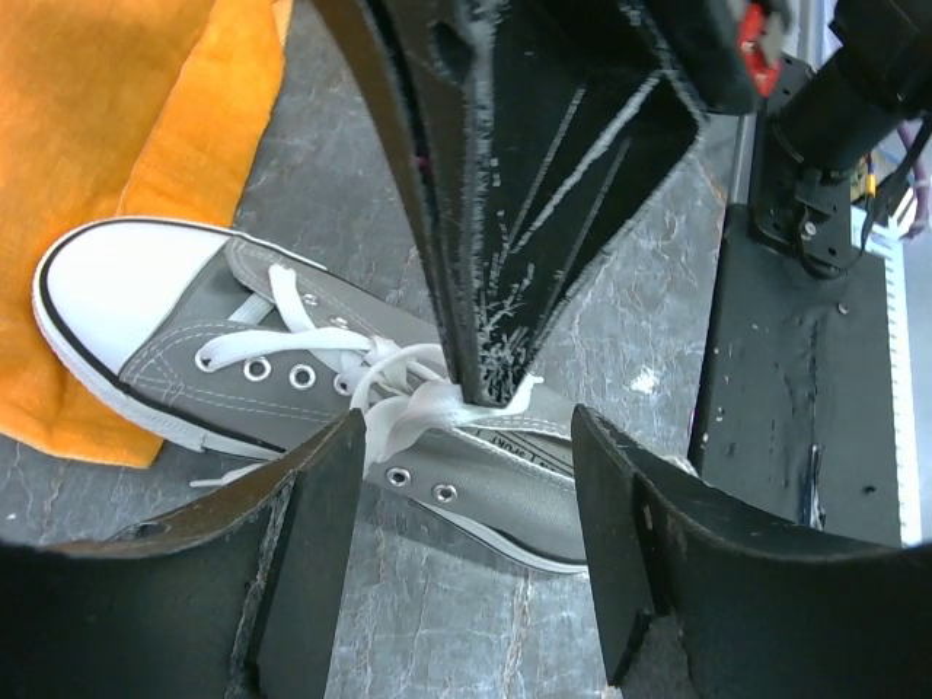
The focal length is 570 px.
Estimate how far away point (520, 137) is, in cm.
11.0
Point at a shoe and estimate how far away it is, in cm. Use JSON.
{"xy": [219, 338], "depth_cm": 19.0}
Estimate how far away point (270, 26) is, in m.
0.300
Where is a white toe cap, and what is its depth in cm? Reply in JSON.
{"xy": [118, 275], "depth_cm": 20.5}
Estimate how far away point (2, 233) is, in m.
0.193
